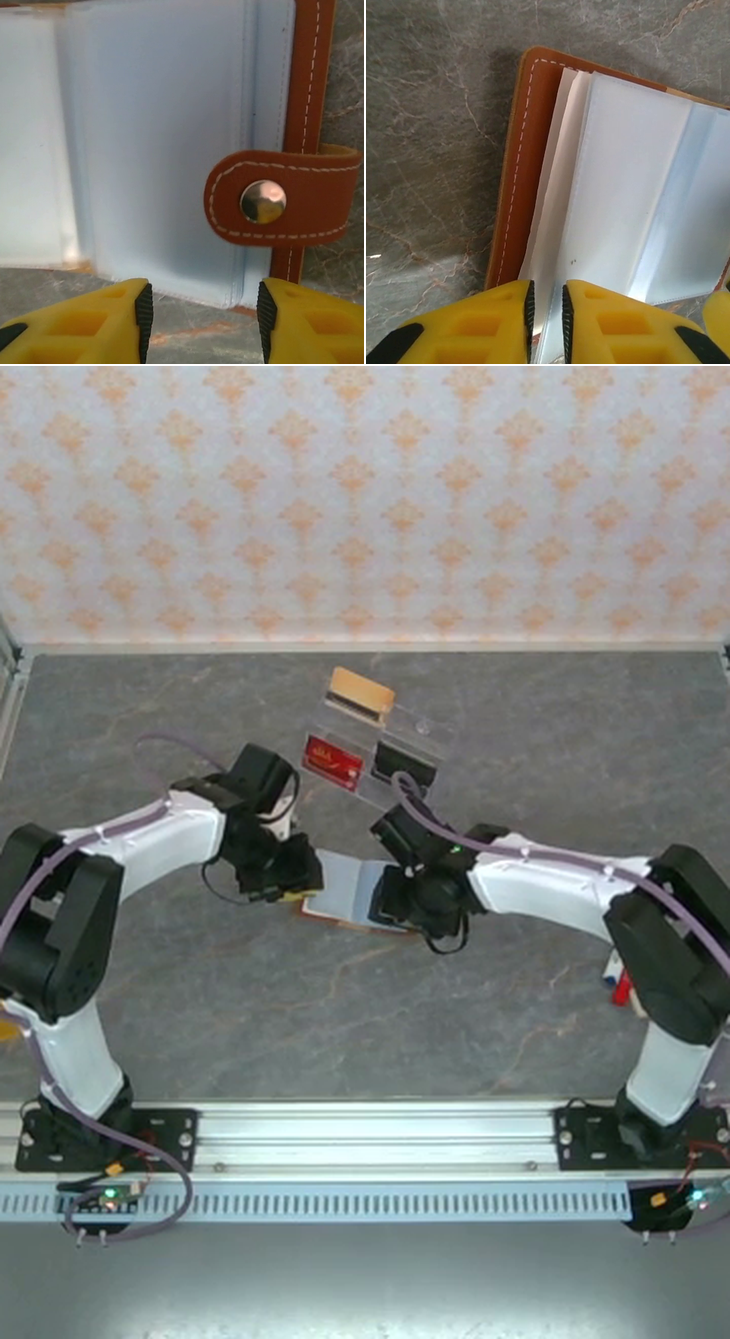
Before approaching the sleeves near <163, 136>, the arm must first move one centimetre to the left and four centimetres up.
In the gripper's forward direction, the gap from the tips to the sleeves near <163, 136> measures two centimetres.
